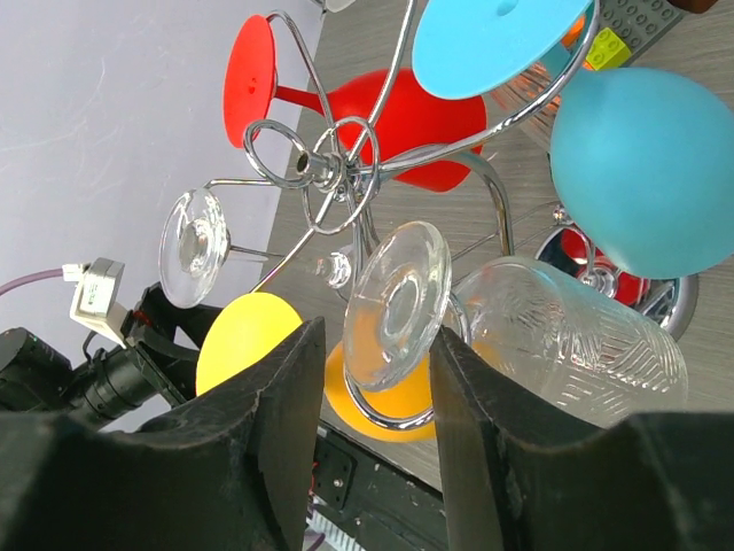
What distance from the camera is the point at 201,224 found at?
28.4cm

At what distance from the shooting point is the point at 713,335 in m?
0.38

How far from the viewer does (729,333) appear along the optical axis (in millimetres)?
374

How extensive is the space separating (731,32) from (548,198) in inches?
7.97

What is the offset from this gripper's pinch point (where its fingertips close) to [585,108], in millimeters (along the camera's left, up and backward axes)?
(-82, 81, -37)

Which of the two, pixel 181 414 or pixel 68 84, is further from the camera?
pixel 68 84

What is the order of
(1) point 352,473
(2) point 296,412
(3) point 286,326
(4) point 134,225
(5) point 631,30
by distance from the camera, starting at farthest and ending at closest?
(4) point 134,225, (1) point 352,473, (5) point 631,30, (3) point 286,326, (2) point 296,412

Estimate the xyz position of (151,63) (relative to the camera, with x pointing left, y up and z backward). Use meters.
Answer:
(0.337, 0.332, -0.786)

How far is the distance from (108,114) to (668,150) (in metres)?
0.79

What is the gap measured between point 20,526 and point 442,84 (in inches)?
6.25

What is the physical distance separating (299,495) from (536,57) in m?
0.13

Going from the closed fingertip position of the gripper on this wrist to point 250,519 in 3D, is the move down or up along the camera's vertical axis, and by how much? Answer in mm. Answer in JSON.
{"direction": "down", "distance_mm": 17}

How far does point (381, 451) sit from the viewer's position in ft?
2.00

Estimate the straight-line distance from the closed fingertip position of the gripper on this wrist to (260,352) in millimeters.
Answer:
90

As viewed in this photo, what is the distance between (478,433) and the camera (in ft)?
0.23

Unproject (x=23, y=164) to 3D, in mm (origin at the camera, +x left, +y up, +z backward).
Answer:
(477, 154, -699)

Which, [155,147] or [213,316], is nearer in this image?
[213,316]

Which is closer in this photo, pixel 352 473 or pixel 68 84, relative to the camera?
pixel 352 473

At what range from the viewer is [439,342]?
125 millimetres

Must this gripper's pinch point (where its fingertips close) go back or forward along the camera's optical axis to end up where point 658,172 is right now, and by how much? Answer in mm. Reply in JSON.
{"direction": "forward", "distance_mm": 27}

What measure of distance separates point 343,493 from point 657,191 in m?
0.56

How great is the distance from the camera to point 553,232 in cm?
49.3

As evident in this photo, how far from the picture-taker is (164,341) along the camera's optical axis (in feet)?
1.39

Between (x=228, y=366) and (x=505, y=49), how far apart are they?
0.18 m

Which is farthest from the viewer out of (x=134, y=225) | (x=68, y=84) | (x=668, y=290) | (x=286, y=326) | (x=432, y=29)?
(x=134, y=225)

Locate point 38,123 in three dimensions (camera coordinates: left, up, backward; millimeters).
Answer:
(458, 212, -702)

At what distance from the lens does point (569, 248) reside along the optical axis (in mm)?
473
